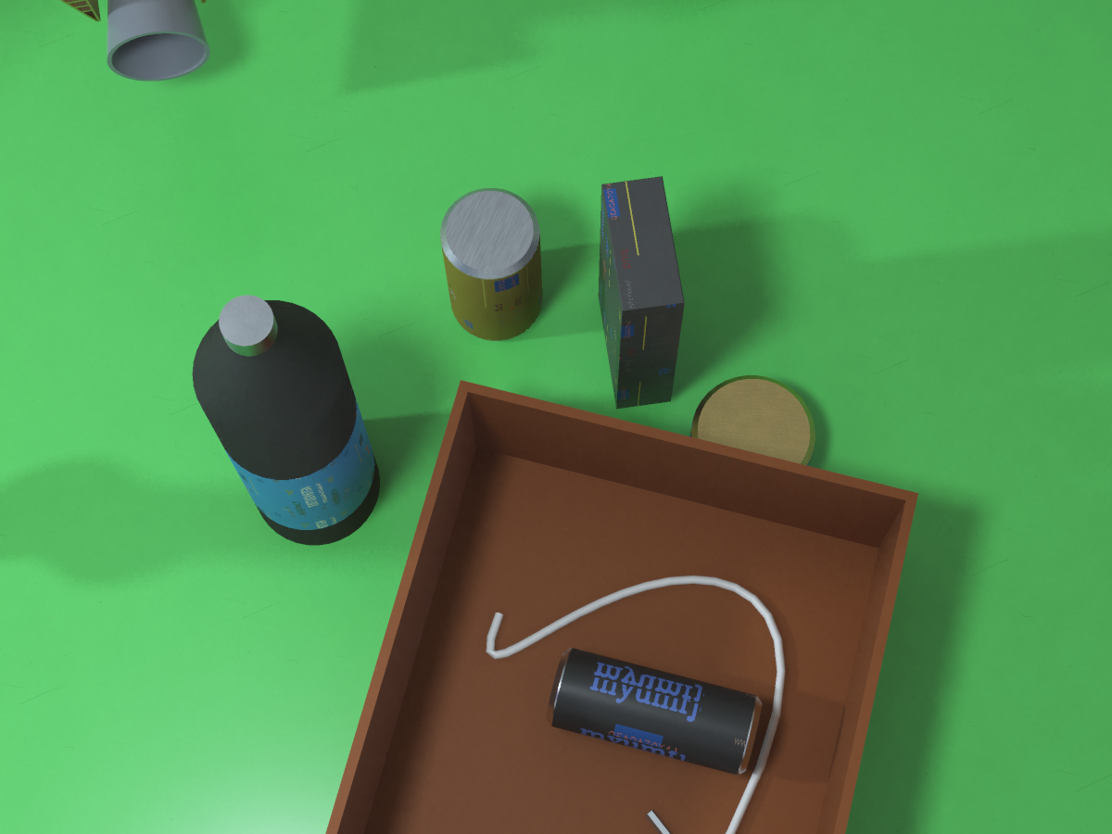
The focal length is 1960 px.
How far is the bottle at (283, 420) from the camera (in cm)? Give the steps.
True span ≈ 8.8 cm
Edges: (226, 452), (350, 384)
Span in the image = sqrt((350 - 226)^2 + (452 - 384)^2) = 141 px
Distance from the camera = focal length * true span / span in the image = 1960 * 8.8 / 141 = 122.3 cm
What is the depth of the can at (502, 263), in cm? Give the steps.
True span ≈ 6.4 cm
Edges: (445, 266), (540, 262)
Span in the image = sqrt((540 - 445)^2 + (266 - 262)^2) = 95 px
Distance from the camera = focal length * true span / span in the image = 1960 * 6.4 / 95 = 132.0 cm
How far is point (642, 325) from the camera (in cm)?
123.8
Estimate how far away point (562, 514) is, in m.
1.358
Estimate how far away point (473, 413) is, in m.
1.304
